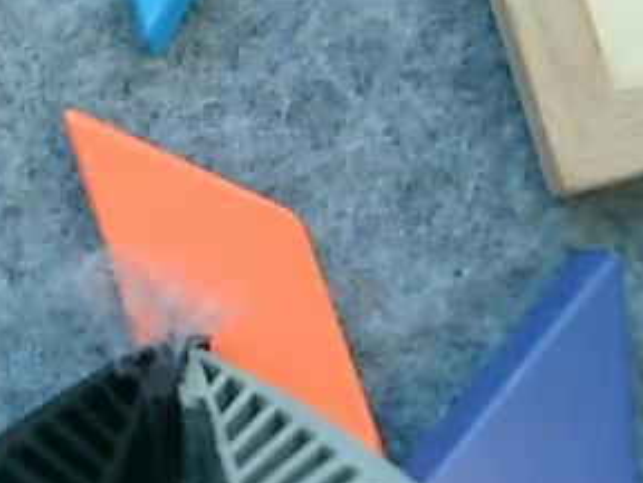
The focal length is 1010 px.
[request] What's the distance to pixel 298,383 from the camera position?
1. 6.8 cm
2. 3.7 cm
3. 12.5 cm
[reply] 3
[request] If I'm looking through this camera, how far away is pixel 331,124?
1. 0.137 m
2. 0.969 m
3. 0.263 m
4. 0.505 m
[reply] 1
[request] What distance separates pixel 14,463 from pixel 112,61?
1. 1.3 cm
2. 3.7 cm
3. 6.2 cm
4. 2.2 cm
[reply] 3
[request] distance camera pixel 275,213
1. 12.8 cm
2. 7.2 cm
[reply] 1
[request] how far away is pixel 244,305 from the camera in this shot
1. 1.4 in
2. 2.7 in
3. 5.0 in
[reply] 3
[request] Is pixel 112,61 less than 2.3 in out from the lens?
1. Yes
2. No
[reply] 2
